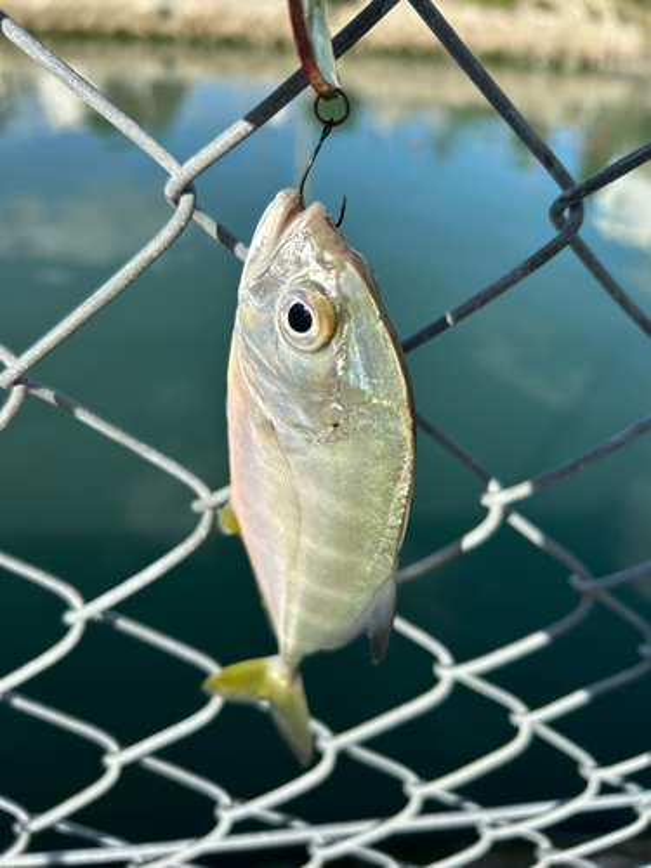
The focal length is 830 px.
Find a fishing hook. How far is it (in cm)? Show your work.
Location: (323, 138)
Edges: (334, 91), (337, 228)
Apparent size = √((337 − 334)² + (228 − 91)²) = 137 px
True size ≈ 3.0 cm
Distance from the camera = focal length × true size / apparent size = 830 × 3.0 / 137 = 18.2 cm
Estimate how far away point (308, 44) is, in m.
0.16
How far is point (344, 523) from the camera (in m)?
0.22
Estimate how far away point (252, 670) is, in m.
0.26
